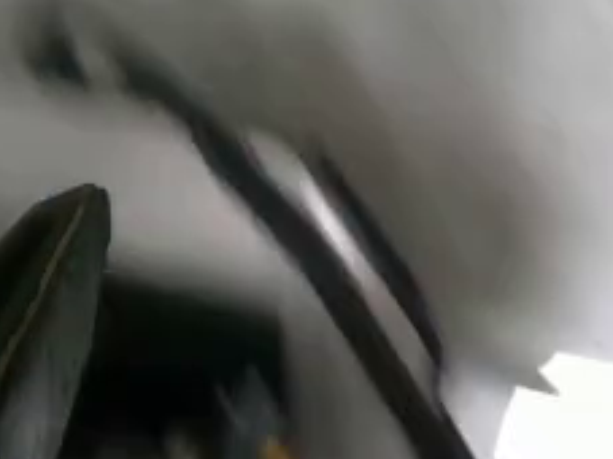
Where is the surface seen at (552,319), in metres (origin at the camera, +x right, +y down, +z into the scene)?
(0.207, 0.076, 0.736)

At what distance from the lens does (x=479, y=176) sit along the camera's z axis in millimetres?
726

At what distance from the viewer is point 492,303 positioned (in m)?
0.74

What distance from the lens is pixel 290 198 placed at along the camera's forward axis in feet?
1.72

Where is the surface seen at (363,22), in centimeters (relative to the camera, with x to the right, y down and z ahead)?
(4.7, -16.8, 72.4)

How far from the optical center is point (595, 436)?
2.420ft

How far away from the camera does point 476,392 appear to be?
76.0 centimetres

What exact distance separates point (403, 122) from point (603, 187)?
6.74 inches

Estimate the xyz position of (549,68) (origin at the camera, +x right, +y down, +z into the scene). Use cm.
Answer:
(19.6, -12.9, 70.4)

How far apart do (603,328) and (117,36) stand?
1.551 feet

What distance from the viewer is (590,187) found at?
0.71 m

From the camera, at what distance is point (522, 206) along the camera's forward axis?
2.365 feet

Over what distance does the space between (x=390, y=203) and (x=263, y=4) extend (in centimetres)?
19.5

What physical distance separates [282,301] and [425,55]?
0.28 metres

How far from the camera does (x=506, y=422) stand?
75.8cm

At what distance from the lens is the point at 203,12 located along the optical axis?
0.75 metres
